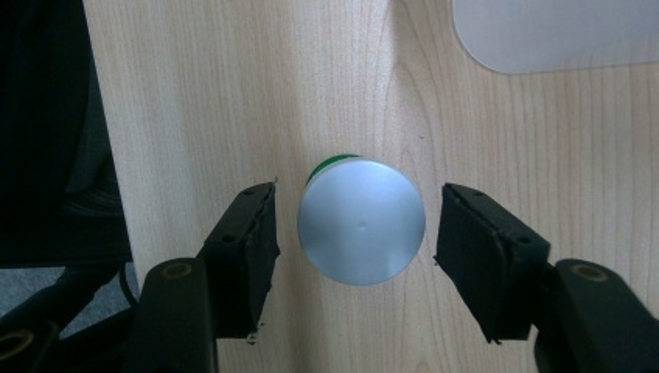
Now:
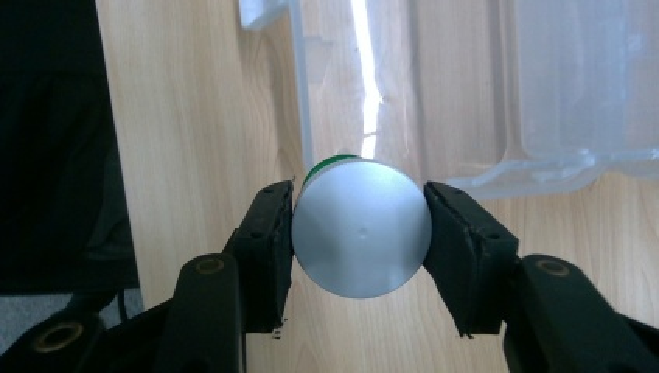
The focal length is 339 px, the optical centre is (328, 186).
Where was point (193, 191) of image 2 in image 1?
[231, 76]
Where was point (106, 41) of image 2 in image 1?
out of view
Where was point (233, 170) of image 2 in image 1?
[307, 34]
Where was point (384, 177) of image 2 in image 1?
moved
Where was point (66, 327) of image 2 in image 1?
on the gripper
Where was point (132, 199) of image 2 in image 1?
[117, 90]
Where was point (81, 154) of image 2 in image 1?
[38, 36]
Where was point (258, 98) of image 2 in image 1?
out of view
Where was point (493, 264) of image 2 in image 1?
on the gripper
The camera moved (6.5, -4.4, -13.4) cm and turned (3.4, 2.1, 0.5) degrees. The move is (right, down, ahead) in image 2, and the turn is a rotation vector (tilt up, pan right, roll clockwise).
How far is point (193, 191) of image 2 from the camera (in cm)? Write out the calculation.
In image 1: (231, 76)
Lens distortion: small
With the camera's turn undone = (231, 76) rotated by (-3.4, -2.1, -0.5) degrees = (218, 98)
Disparity in y = 98 − 191 = -93 px
Pixels from centre = 98 − 186 = -88 px
Depth = (focal length × move down − pixels from centre × move ahead) / disparity = (339 × (-4.4) − (-88) × (-13.4)) / (-93) = (-1491.6 − 1179.2) / (-93) = -2670.8 / (-93) = 28.7 cm
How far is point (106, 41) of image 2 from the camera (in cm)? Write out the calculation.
In image 1: out of view, so can't triangulate
Depth ≈ 27.2 cm
